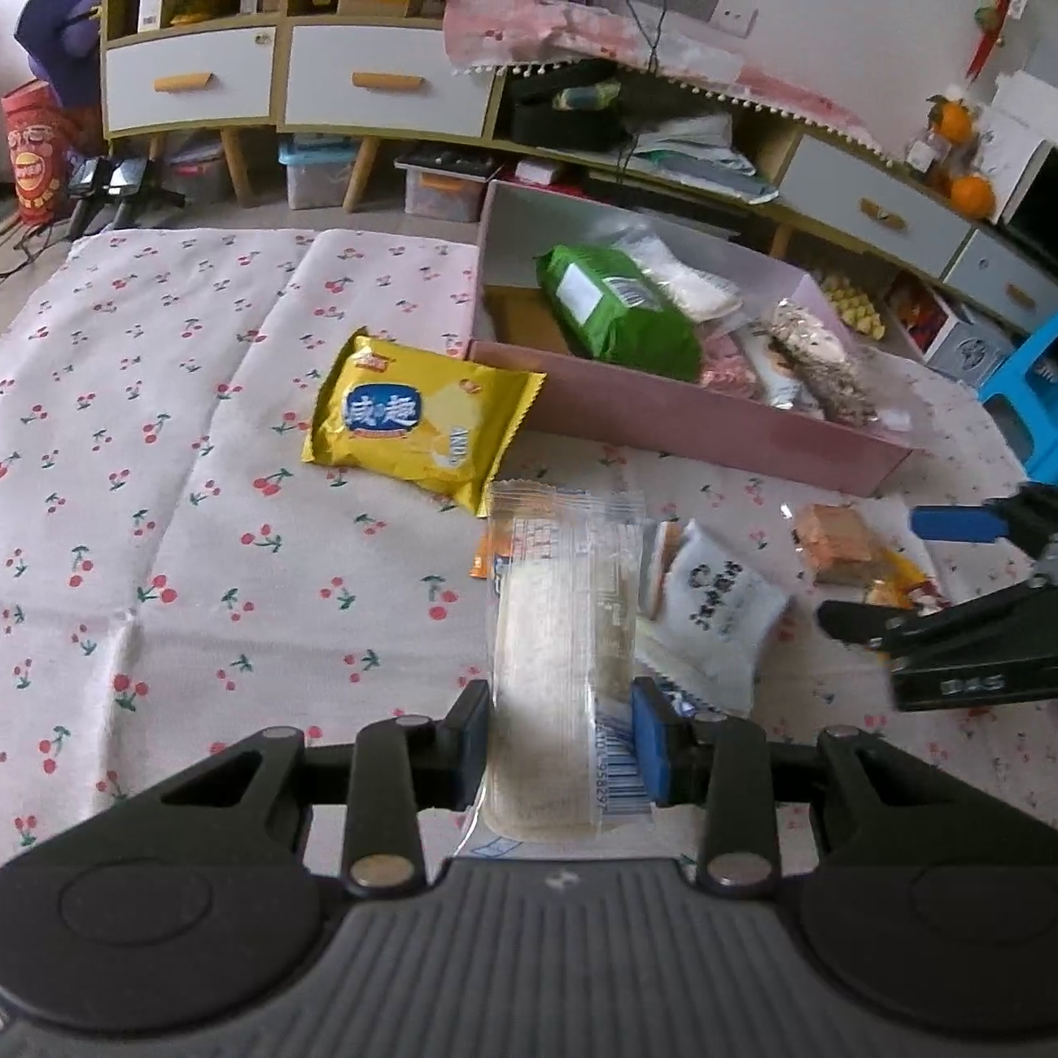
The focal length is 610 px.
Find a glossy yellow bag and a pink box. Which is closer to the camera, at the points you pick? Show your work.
Glossy yellow bag: at (419, 428), depth ≈ 23.7 cm
Pink box: at (688, 416), depth ≈ 28.0 cm
Comparison: 23.7 < 28.0
Answer: glossy yellow bag
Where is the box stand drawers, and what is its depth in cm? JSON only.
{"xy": [386, 90], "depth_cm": 77.0}
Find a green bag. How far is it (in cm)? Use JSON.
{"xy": [618, 314], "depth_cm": 28.5}
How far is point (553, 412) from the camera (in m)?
0.27
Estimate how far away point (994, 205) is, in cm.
88.5
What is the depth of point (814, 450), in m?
0.30
